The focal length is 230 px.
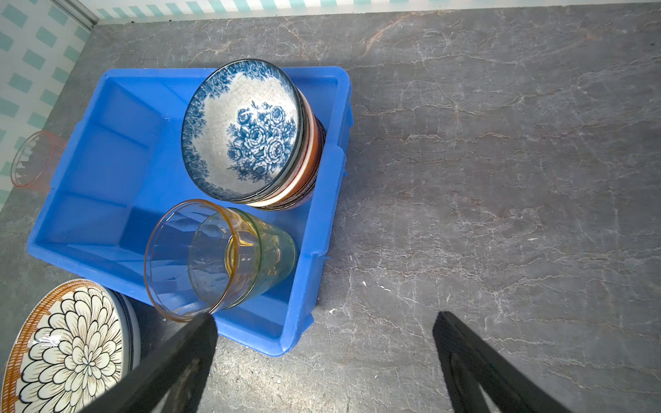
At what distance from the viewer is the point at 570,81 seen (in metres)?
0.258

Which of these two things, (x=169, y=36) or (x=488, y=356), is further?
(x=169, y=36)

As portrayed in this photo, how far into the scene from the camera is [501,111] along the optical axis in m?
0.270

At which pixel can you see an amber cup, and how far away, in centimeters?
[186, 257], 20.1 centimeters

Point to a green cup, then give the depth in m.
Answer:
[275, 250], 0.219 m

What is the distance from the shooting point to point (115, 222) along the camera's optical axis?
35.8 centimetres

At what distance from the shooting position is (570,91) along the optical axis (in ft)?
0.839

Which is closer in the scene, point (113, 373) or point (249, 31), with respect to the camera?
point (113, 373)

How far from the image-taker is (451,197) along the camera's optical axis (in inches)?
10.29

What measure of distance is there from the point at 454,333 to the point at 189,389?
0.092 metres

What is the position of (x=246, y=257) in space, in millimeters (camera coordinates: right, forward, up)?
(-58, 170, -41)

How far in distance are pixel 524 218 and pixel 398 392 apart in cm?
21.0

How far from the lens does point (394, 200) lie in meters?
0.277

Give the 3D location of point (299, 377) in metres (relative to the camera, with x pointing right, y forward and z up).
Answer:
(-0.028, 0.257, -0.187)

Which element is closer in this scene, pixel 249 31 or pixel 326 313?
pixel 326 313

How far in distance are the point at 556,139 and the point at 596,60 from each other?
100mm

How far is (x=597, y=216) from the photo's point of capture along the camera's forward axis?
223 millimetres

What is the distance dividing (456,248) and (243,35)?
462mm

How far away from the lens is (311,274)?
0.188 metres
